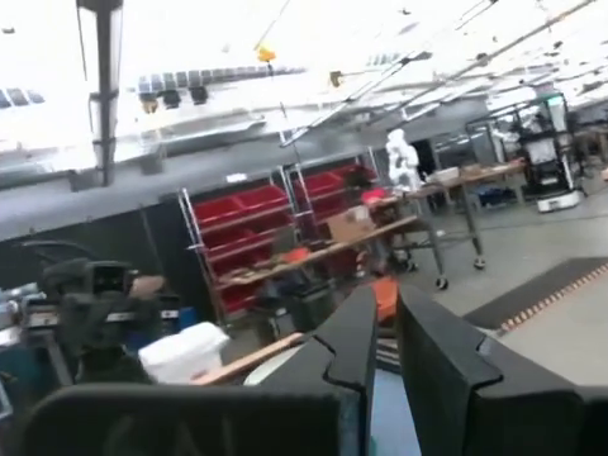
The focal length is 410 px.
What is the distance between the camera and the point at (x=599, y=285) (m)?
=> Its depth is about 2.846 metres.
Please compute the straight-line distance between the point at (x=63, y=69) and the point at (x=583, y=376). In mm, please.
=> Approximately 4277 millimetres.
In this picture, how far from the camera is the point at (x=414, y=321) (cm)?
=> Close to 8.3 centimetres.
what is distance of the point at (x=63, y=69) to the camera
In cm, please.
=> Depth: 356.6 centimetres.
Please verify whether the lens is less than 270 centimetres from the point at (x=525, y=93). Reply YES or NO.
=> NO
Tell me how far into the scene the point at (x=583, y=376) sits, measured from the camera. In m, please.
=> Estimated at 1.900 metres.
